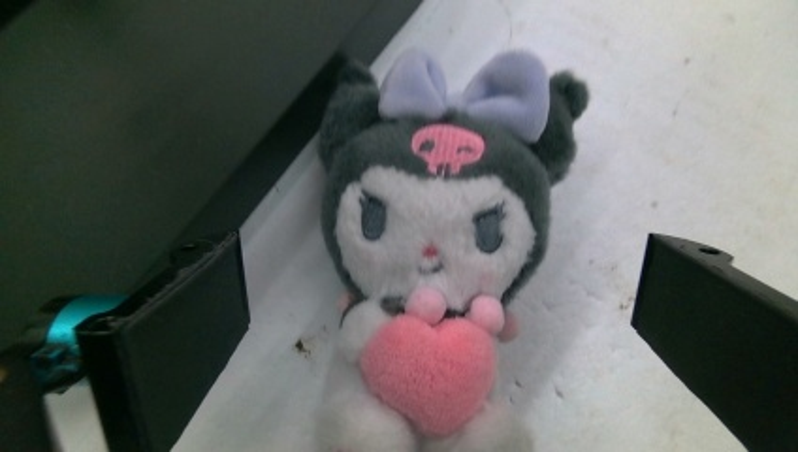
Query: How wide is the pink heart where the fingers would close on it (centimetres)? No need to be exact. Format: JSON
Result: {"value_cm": 3}
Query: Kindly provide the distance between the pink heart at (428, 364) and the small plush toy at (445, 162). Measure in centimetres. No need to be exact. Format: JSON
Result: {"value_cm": 5}
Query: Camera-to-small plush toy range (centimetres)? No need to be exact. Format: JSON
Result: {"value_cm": 10}
